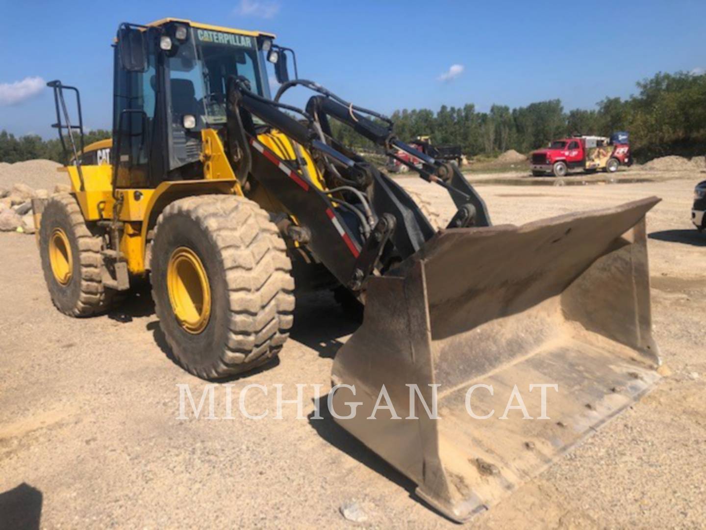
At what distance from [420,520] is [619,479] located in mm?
1130

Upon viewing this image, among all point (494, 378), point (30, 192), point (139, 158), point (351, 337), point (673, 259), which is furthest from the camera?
point (30, 192)

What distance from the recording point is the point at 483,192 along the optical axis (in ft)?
72.4

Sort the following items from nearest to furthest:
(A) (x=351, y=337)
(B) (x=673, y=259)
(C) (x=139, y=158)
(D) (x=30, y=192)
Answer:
(A) (x=351, y=337)
(C) (x=139, y=158)
(B) (x=673, y=259)
(D) (x=30, y=192)

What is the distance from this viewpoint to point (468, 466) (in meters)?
3.00

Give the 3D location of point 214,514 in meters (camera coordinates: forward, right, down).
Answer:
(2.92, -0.69, 1.25)

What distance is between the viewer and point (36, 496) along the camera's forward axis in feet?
10.3

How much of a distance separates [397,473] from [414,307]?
38.5 inches

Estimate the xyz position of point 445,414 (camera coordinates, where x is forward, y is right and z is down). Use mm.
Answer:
(3492, 555, 895)

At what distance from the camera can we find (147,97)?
540cm

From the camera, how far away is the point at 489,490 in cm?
288

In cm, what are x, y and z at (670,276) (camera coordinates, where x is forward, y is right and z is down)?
(754, 410, 15)

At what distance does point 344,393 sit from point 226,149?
2589 millimetres

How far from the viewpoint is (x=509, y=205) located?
641 inches

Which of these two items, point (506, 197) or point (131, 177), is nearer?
point (131, 177)

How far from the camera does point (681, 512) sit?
281 cm

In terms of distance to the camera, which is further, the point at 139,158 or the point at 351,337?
the point at 139,158

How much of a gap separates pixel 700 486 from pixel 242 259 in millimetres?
2971

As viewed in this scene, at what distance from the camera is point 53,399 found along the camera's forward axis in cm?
435

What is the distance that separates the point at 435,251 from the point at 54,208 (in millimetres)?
5286

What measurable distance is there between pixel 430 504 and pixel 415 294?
1001 mm

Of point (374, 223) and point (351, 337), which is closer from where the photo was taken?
point (351, 337)

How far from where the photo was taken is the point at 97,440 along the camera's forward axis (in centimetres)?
370
